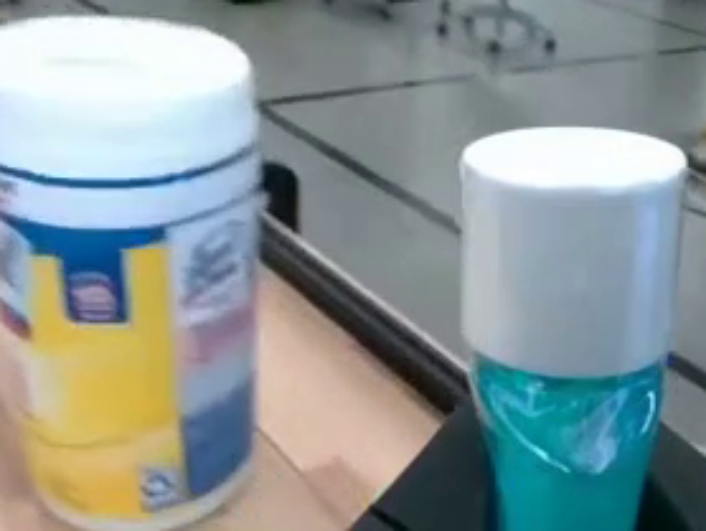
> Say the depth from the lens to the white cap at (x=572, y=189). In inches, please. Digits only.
3.0
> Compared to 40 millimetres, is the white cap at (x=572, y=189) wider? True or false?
false
